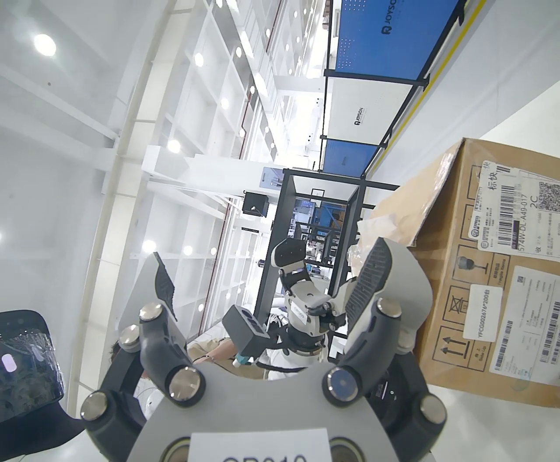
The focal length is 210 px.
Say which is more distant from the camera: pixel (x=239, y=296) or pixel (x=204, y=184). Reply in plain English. Pixel (x=239, y=296) is the more distant one.
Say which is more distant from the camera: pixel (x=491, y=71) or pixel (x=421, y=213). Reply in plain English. Pixel (x=491, y=71) is the more distant one.
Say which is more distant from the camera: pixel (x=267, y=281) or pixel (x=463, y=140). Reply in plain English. Pixel (x=267, y=281) is the more distant one.
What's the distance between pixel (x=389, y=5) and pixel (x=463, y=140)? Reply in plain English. About 2344 millimetres apart.
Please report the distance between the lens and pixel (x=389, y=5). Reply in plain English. Somewhere near 1559 millimetres.
